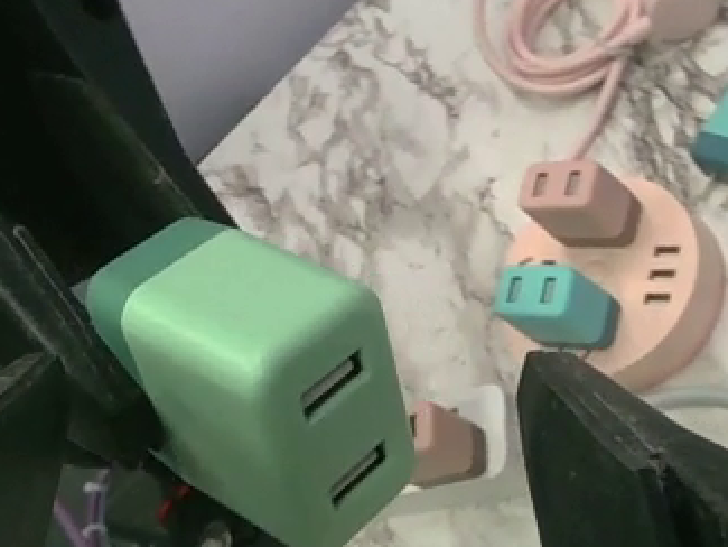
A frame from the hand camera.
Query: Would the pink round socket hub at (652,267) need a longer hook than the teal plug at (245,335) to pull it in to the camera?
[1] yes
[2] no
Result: 1
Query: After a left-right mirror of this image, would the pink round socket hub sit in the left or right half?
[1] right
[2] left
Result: 2
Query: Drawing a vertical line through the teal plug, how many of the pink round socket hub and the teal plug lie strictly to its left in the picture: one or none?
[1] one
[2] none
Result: 2
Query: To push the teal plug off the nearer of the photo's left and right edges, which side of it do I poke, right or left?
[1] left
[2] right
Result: 2
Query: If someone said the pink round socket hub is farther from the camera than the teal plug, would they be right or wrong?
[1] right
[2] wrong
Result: 1
